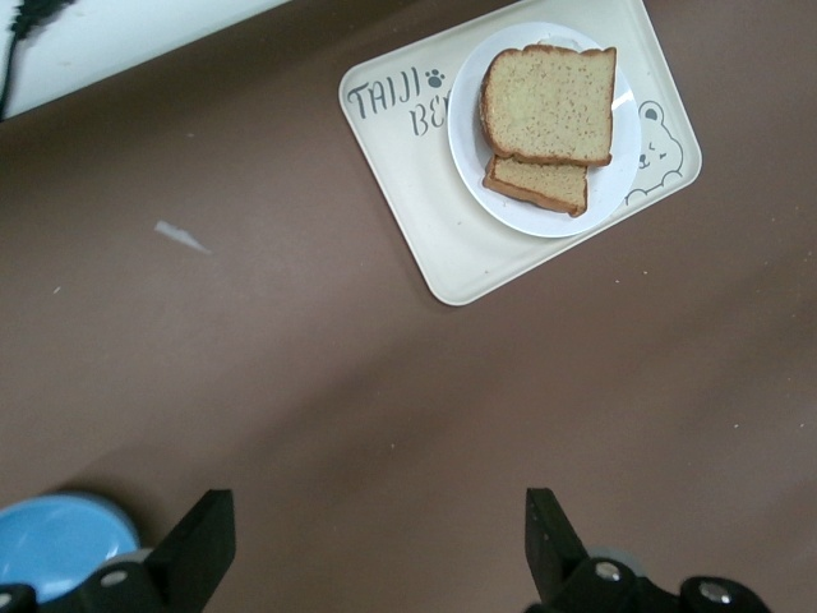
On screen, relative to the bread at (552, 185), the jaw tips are lower.
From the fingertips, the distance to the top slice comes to 44.9 cm.
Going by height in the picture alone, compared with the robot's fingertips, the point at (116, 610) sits lower.
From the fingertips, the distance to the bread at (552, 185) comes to 43.4 cm.
